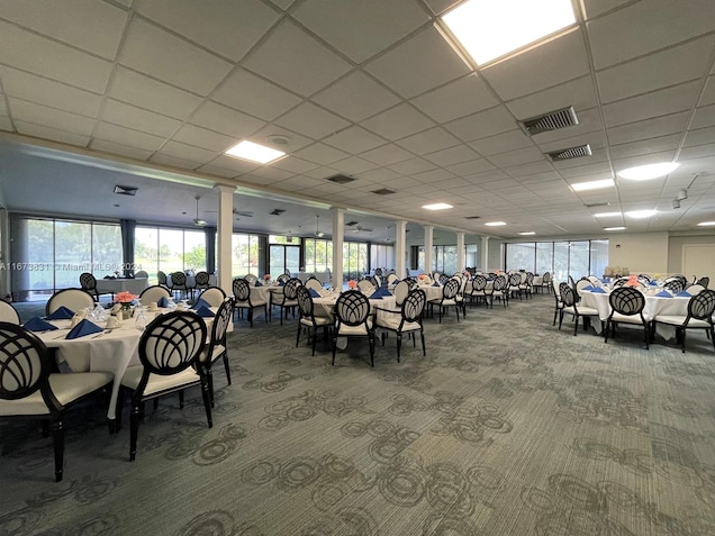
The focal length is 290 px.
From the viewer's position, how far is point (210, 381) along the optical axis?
272 cm

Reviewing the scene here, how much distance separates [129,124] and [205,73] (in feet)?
5.17

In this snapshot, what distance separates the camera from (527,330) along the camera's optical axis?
595 cm

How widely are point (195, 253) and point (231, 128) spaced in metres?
11.7

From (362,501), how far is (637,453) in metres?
2.05

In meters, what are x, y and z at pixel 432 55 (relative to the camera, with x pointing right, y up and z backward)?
(0.55, 1.55, -2.12)

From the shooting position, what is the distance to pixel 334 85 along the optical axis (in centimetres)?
249

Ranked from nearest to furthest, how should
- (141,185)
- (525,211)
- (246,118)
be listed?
(246,118) → (141,185) → (525,211)

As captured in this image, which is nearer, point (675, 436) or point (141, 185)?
point (675, 436)

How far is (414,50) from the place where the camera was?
2.07 m

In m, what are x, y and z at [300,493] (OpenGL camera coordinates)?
(-0.34, -1.34, -1.73)

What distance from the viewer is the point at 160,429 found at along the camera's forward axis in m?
2.39

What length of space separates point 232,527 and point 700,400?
4.32 meters

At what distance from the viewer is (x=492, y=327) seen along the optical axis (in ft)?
20.4

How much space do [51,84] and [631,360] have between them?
291 inches

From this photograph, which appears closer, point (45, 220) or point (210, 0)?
point (210, 0)

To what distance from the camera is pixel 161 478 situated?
1846 mm

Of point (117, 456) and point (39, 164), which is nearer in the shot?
point (117, 456)

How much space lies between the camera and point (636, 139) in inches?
137

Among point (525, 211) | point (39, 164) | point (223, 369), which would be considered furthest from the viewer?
point (525, 211)

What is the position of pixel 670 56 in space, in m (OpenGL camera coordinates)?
(2.22, 1.50, -2.05)

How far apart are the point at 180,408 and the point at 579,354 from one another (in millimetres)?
5331

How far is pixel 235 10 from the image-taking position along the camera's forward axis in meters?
1.75
